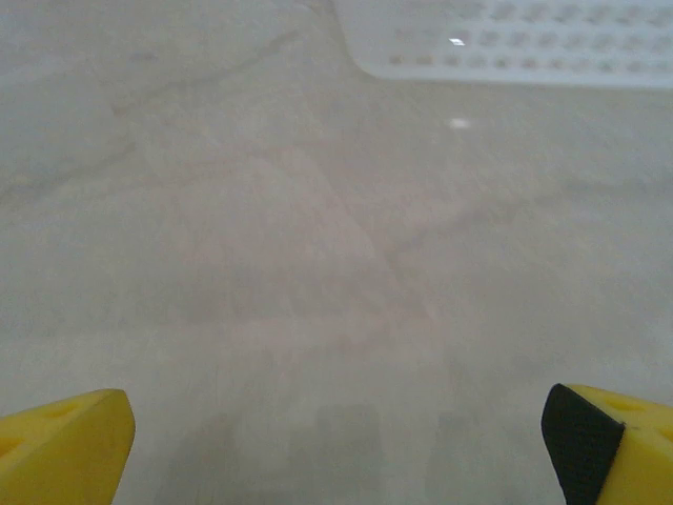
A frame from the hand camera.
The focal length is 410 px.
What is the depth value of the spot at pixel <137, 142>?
17.4 cm
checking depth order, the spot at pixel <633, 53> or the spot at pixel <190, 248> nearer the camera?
The spot at pixel <190, 248>
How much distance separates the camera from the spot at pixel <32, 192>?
16.3 cm
